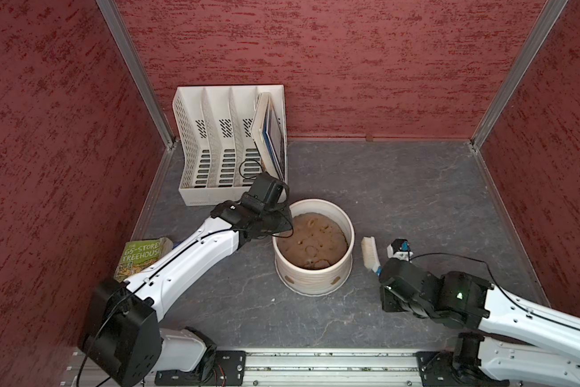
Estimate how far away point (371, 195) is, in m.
1.08
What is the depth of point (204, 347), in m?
0.64
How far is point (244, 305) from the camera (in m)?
0.86
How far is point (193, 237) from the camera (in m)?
0.53
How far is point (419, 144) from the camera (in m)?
1.23
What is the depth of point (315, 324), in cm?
82.4
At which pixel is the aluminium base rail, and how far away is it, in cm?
(266, 371), 76.6 cm
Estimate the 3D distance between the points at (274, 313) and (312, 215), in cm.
27.2
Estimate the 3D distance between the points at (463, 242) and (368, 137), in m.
0.51
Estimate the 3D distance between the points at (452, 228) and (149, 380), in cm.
90.5
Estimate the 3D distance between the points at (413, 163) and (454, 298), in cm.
70.4
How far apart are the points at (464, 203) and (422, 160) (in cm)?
20.9
